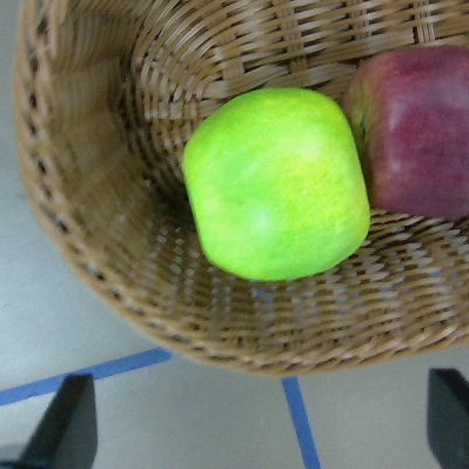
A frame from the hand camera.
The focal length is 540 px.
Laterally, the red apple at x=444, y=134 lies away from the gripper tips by 7.6 cm to the right.
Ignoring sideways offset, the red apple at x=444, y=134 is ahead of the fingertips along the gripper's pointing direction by 5.8 cm.
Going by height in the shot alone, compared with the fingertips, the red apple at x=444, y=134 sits higher.
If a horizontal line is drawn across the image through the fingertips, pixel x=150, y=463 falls below it.
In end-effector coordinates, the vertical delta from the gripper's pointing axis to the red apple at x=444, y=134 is 7.4 cm up.
